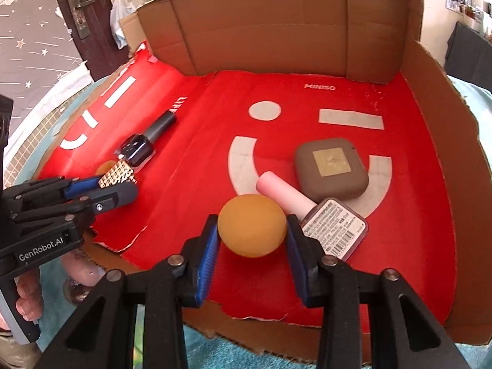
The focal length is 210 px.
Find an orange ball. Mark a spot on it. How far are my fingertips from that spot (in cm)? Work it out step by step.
Where the fingertips would meet: at (253, 225), depth ≈ 12.9 cm
Orange ball: at (251, 222), depth ≈ 11.0 cm
Ahead = object depth − fingertip depth = 11.0 − 12.9 = -1.9 cm
Right of the fingertips ≈ -0.1 cm
Down from the fingertips ≈ -0.7 cm
Straight-line distance = √(ahead² + right² + down²) = √((-1.9)² + (-0.1)² + (-0.7)²) = 2.0 cm
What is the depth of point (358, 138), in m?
0.173
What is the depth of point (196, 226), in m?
0.145
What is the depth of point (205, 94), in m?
0.245
